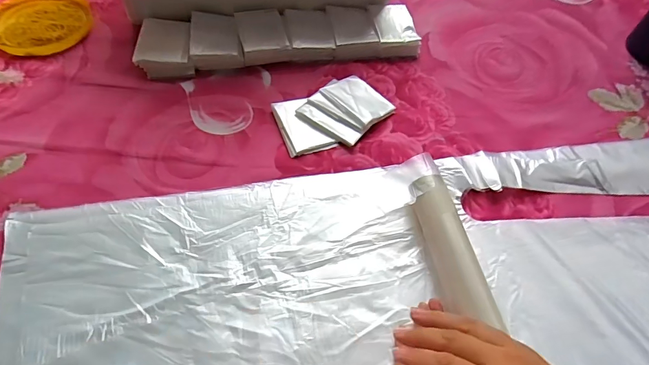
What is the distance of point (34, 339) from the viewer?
336mm

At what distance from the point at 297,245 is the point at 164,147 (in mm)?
203

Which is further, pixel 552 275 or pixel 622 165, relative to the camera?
pixel 622 165

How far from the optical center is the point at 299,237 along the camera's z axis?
0.404m

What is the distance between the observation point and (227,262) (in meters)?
0.388

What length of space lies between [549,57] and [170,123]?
54.8cm

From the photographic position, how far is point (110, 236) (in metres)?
0.397

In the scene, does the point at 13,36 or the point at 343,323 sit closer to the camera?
the point at 343,323

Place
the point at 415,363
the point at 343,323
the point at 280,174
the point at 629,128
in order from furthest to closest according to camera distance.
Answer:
the point at 629,128
the point at 280,174
the point at 343,323
the point at 415,363

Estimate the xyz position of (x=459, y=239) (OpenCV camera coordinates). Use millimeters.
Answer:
(133, 56, 381)

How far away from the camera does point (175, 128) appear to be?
476 mm

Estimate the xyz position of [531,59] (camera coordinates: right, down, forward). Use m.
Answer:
(0.307, -0.183, 0.577)

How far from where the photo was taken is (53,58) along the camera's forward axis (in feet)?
1.710

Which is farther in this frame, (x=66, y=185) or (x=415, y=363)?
(x=66, y=185)

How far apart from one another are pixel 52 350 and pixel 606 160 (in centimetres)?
62.8

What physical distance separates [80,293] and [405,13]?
21.63 inches

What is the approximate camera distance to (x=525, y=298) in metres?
0.387

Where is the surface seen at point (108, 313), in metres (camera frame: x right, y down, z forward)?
(-0.199, 0.121, 0.357)

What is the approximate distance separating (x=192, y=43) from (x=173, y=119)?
0.114 m

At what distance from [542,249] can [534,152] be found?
0.133 metres

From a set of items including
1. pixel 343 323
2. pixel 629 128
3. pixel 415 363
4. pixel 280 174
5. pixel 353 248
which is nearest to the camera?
pixel 415 363

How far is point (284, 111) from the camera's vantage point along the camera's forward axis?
48.7 centimetres

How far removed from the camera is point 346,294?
0.381 metres
